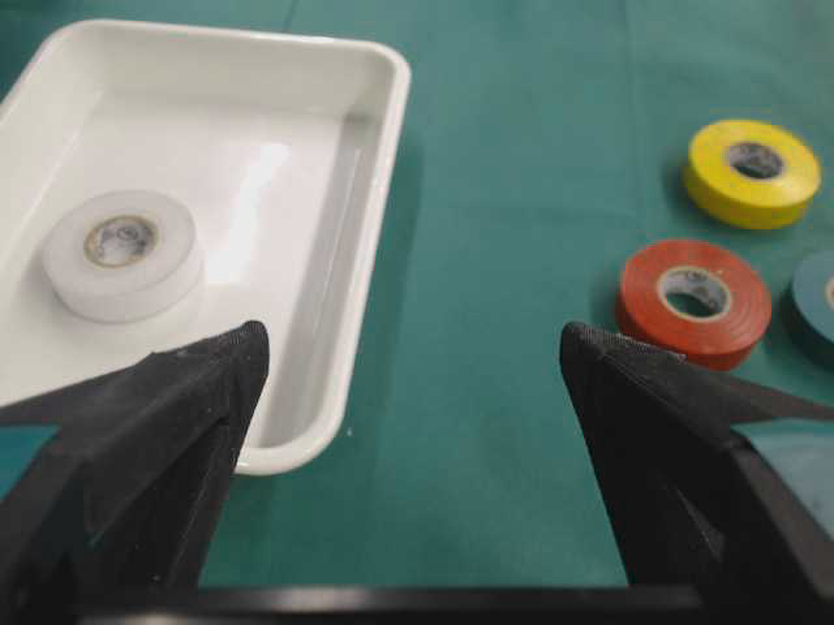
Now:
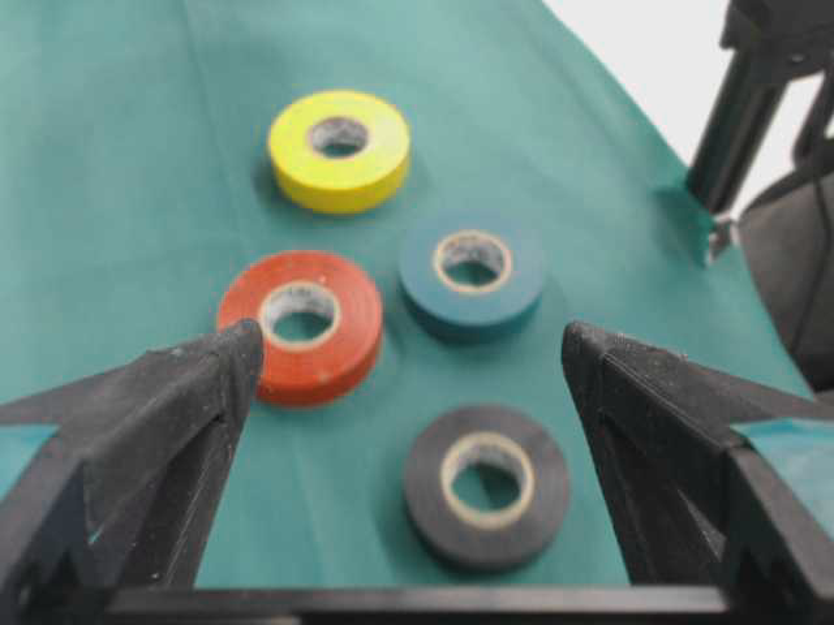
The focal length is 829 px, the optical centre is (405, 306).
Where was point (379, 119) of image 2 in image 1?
[795, 157]
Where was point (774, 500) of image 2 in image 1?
on the gripper
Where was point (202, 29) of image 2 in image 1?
[640, 42]
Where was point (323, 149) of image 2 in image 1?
[736, 166]
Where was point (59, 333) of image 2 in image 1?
[478, 248]
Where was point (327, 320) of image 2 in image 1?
[710, 309]
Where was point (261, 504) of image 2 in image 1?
hidden
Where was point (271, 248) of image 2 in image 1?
[669, 236]
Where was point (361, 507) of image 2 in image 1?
hidden
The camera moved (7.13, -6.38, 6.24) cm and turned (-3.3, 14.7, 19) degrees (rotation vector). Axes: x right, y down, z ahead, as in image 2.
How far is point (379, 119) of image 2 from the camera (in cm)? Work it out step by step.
Match in image 1: (795, 157)
Lens distortion: small
With the camera's turn undone = (795, 157) rotated by (3.3, -14.7, -19) degrees = (495, 42)
Disparity in x = 495 − 379 = 116 px
Pixels from centre = 495 − 405 = 90 px
Depth = (focal length × move right − pixels from centre × move ahead) / disparity = (829 × 7.13 − 90 × 6.24) / 116 = (5910.77 − 561.6) / 116 = 5349.17 / 116 = 46.1 cm
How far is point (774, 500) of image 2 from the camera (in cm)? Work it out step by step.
Match in image 1: it moves with the camera, so can't triangulate
Depth by eye ≈ 8.9 cm
